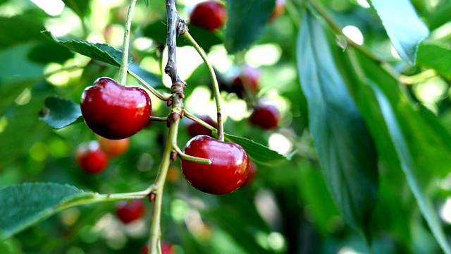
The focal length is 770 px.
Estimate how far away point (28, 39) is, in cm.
37.3
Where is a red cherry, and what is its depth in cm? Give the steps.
Position in the image: (115, 109)
Opposite edges: (81, 101), (149, 116)
Size in the image = √((149 − 81)² + (116 − 101)²) = 70 px
Physical size ≈ 2.0 cm
Depth = focal length × physical size / size in the image = 770 × 2.0 / 70 = 22.0 cm
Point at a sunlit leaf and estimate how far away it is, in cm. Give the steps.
Position in the image: (337, 130)
Opposite edges: (305, 15), (368, 238)
Size in the image = √((368 − 305)² + (238 − 15)²) = 232 px
Physical size ≈ 10.2 cm
Depth = focal length × physical size / size in the image = 770 × 10.2 / 232 = 33.9 cm
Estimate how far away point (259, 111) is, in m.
0.44
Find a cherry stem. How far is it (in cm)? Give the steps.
Position in the image: (213, 82)
Opposite edges: (189, 32), (223, 140)
Size in the image = √((223 − 189)² + (140 − 32)²) = 113 px
Physical size ≈ 3.4 cm
Depth = focal length × physical size / size in the image = 770 × 3.4 / 113 = 23.2 cm
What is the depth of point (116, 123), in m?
0.22
